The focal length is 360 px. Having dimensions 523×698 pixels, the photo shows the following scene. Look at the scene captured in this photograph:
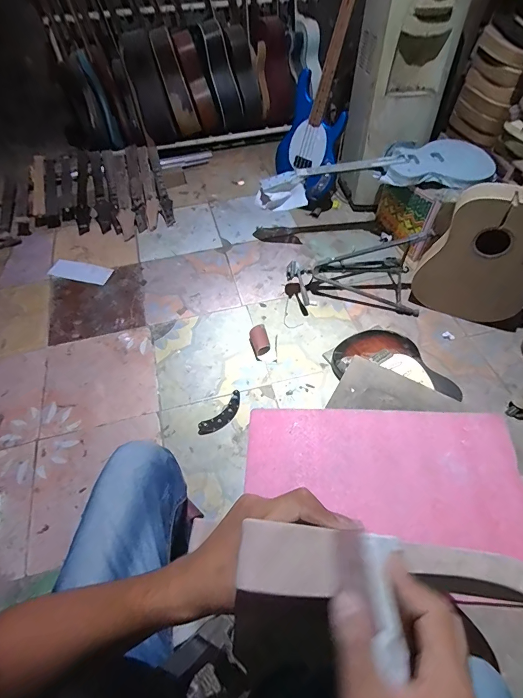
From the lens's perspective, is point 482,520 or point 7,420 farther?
point 7,420

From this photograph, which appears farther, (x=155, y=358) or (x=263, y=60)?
(x=263, y=60)

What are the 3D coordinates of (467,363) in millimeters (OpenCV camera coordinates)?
(754, 54, 1324)

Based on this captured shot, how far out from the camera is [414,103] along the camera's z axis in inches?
59.31

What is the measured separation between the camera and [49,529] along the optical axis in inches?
40.86

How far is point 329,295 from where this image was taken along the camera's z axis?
5.056ft

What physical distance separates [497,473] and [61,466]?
1.18 m

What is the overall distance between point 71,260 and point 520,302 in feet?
6.22

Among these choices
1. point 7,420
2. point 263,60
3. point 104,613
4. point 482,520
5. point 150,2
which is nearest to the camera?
point 104,613

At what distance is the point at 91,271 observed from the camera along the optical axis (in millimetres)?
1622

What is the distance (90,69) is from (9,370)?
163.2 centimetres

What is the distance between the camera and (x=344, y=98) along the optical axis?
2032 millimetres

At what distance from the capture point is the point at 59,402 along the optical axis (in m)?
1.25

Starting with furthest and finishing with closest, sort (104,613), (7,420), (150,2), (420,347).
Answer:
(150,2) > (420,347) > (7,420) > (104,613)

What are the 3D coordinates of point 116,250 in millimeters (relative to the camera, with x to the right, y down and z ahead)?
(-697, -472, 1738)

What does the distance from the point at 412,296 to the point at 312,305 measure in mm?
416

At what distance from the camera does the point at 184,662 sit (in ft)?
1.60

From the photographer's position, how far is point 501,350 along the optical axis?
1361mm

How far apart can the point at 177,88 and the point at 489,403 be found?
2148 millimetres

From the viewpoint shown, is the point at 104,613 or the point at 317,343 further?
the point at 317,343

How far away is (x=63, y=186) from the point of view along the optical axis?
1895mm

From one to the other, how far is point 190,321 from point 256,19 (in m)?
1.69

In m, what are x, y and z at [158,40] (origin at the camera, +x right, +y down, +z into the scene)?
(-0.526, -1.583, 1.854)
